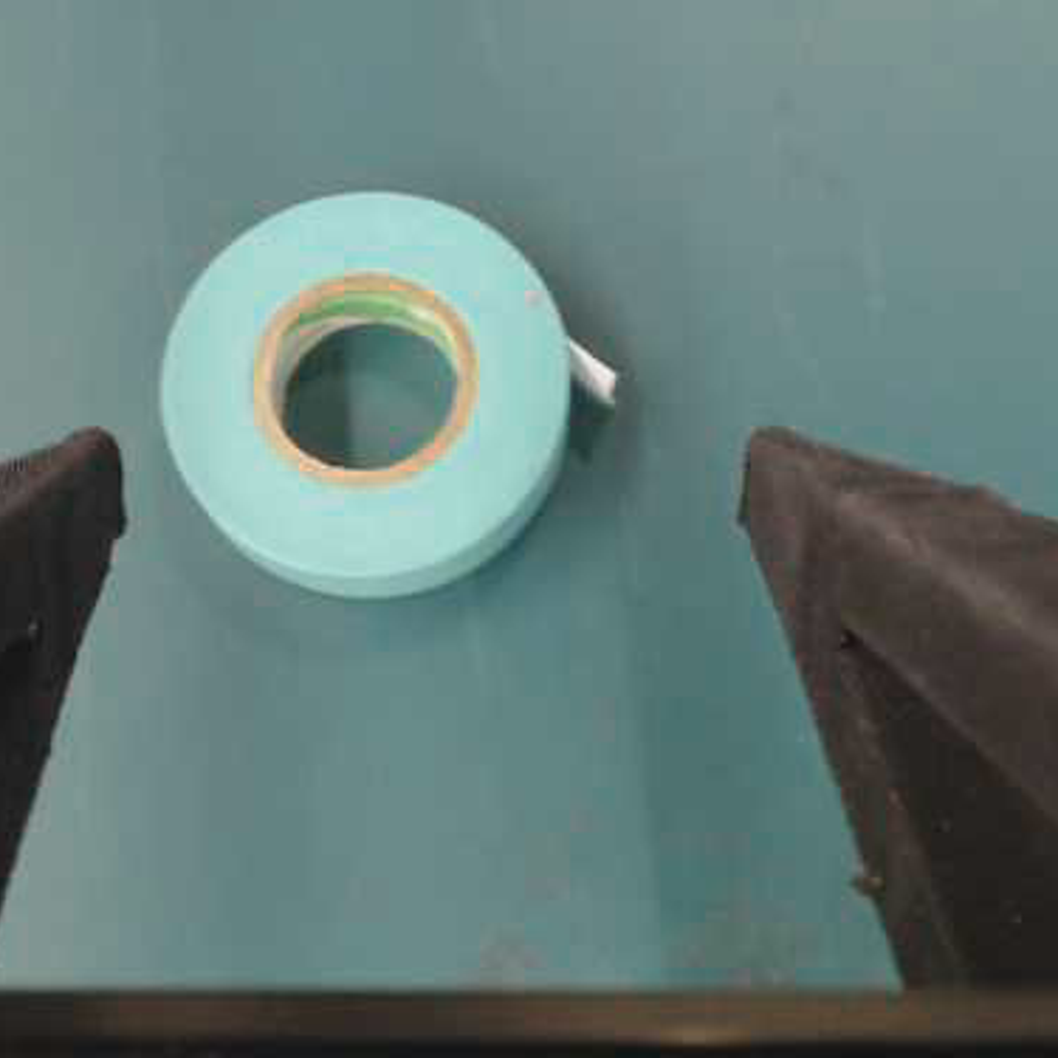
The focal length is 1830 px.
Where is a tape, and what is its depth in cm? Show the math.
Pixel: (348, 260)
Edges: (161, 376), (566, 413)
Size in the image = sqrt((566 - 161)**2 + (413 - 376)**2) = 407 px
Actual size ~ 5.3 cm
Depth = focal length * actual size / size in the image = 1830 * 5.3 / 407 = 23.8 cm
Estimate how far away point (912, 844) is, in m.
0.12
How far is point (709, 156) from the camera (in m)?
0.26
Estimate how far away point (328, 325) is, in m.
0.25
